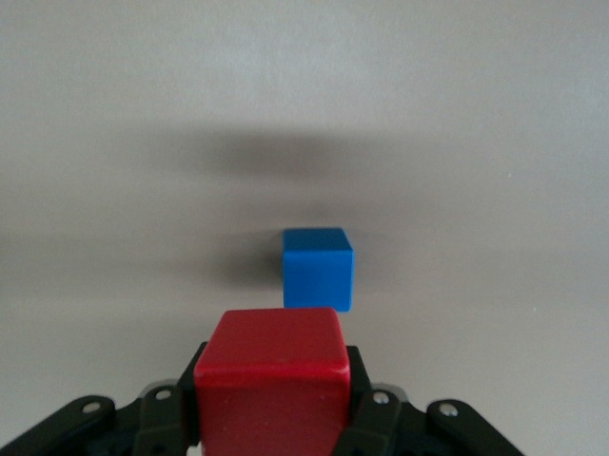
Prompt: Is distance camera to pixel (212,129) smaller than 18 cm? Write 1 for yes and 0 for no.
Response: 0

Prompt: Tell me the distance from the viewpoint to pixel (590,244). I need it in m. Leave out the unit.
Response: 0.315

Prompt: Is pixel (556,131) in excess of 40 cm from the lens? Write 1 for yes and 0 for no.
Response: 0

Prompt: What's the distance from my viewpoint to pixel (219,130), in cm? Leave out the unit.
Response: 26.8

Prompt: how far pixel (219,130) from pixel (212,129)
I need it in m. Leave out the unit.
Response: 0.005

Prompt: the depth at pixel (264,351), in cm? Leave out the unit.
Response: 13.3

